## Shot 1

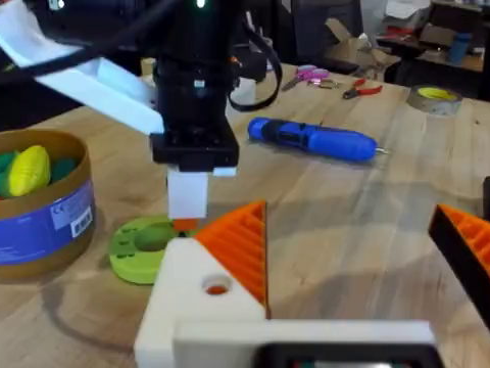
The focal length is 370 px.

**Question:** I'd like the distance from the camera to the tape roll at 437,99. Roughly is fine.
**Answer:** 75 cm.

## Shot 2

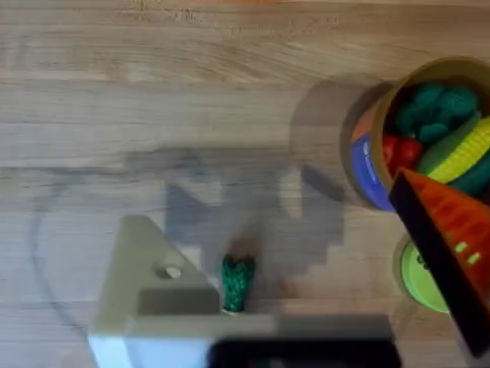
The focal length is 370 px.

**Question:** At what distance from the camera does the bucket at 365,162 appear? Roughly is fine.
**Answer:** 38 cm.

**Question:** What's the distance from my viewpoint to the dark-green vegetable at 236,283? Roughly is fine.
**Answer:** 38 cm.

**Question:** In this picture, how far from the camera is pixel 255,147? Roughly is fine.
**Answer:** 42 cm.

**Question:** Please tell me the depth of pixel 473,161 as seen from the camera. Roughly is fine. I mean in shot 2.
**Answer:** 37 cm.

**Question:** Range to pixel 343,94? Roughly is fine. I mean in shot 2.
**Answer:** 45 cm.

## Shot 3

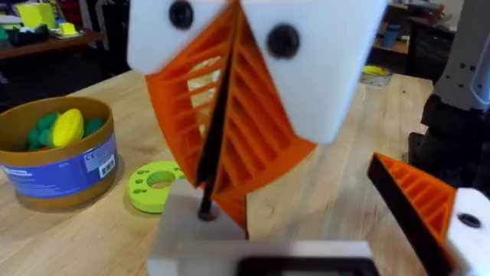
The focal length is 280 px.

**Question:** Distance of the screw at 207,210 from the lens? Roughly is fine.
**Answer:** 14 cm.

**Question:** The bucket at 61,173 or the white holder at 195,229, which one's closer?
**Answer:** The white holder.

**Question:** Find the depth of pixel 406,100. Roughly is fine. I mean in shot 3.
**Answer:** 70 cm.

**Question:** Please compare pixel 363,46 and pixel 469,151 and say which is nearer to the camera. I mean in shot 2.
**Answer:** Pixel 469,151.

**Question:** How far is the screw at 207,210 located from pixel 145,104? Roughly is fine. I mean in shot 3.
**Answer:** 52 cm.

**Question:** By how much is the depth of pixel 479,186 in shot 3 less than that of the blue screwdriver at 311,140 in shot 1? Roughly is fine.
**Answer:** 19 cm.

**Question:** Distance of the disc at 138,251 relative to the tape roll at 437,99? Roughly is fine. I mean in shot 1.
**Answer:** 67 cm.

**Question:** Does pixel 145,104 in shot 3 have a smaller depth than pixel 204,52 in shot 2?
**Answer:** No.

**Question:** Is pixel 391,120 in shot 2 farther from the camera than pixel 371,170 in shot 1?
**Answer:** No.

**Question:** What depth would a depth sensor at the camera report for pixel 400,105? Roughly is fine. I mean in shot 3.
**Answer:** 67 cm.

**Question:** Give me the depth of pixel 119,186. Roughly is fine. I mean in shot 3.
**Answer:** 40 cm.

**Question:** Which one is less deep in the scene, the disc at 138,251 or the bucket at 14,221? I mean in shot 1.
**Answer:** The bucket.

